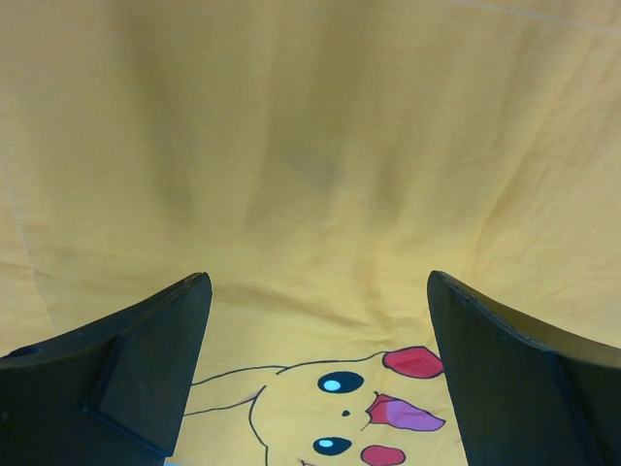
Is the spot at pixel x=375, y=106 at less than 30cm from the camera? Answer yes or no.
Yes
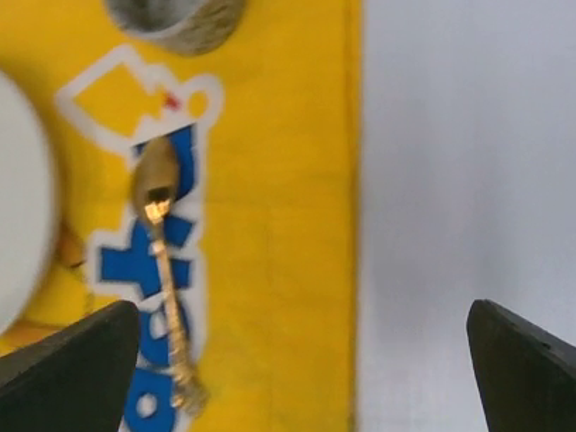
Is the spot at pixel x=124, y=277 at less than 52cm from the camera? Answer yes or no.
Yes
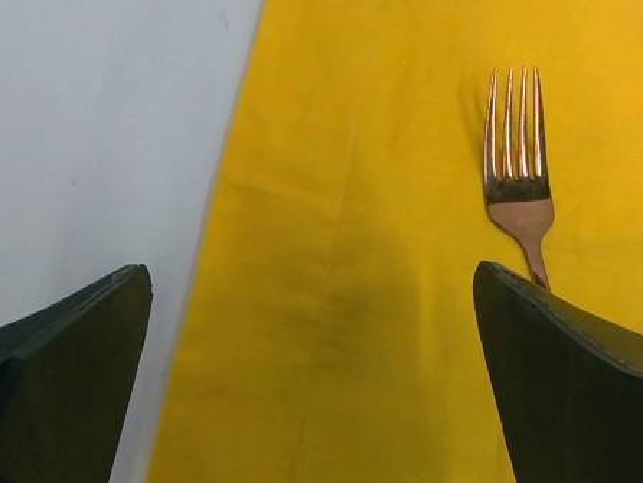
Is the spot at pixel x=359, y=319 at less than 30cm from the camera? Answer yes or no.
Yes
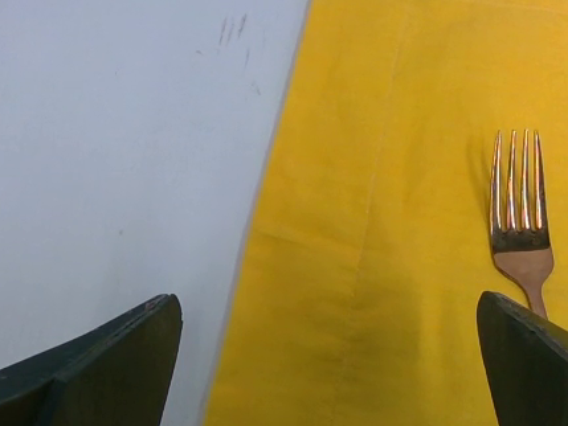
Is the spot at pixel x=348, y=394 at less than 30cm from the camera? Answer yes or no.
Yes
